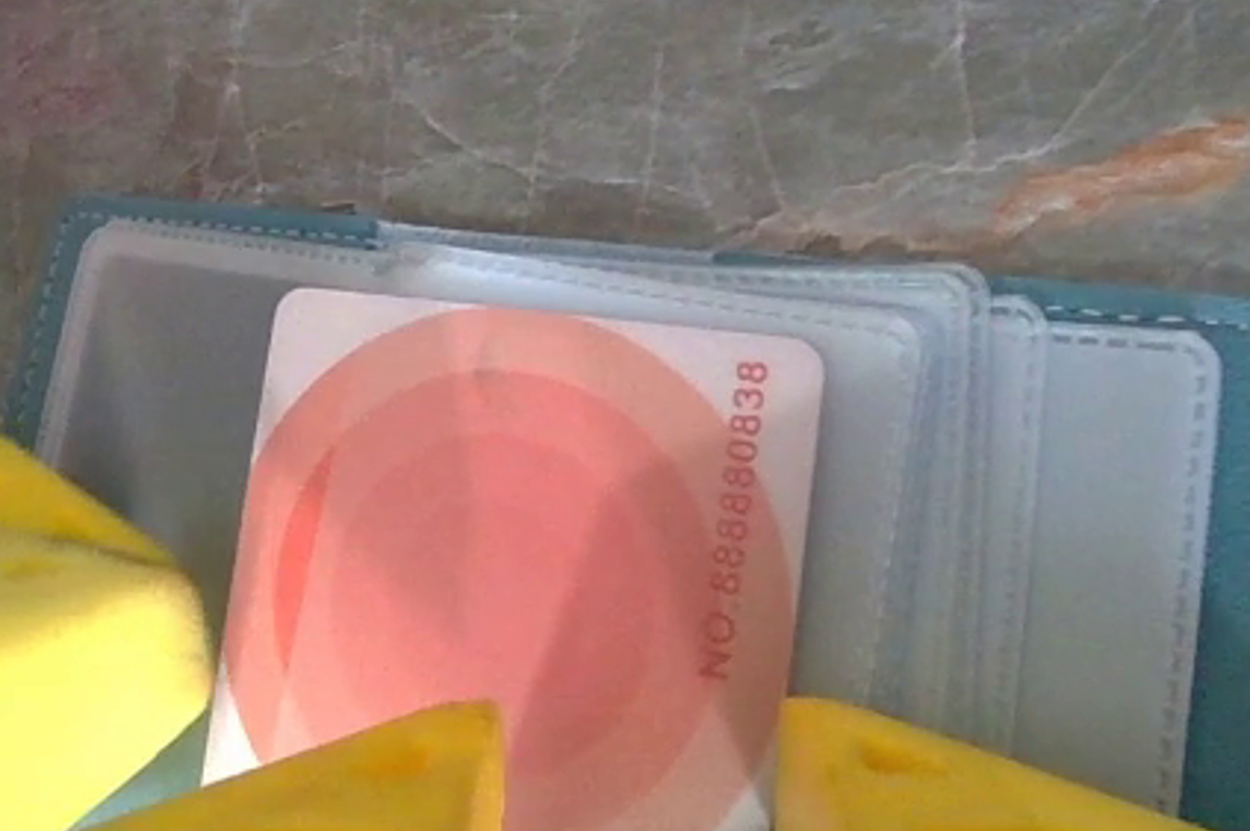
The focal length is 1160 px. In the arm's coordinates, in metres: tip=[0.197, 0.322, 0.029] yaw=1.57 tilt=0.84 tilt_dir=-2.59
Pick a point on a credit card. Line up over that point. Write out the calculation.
Credit card: pixel (526, 540)
Going straight down, the gripper lands at: (684, 747)
Offset right in the picture ≈ -0.015 m
Offset up in the picture ≈ 0.018 m
Picture right, in the arm's axes = (cos(yaw), sin(yaw)) = (cos(1.57), sin(1.57)) = (0.001, 1.000)
Picture up, in the arm's axes = (-sin(yaw), cos(yaw)) = (-1.000, 0.001)
Move = offset right · picture right + offset up · picture up = -0.015 · (0.001, 1.000) + 0.018 · (-1.000, 0.001) = (-0.018, -0.015) m
New position = tip + move = (0.197, 0.322) + (-0.018, -0.015) = (0.179, 0.307) m
Distance to move = √((-0.018)² + (-0.015)²) = 0.023 m
Lined up before moving (within 0.02 m)? 0.023 ≥ 0.02, so no
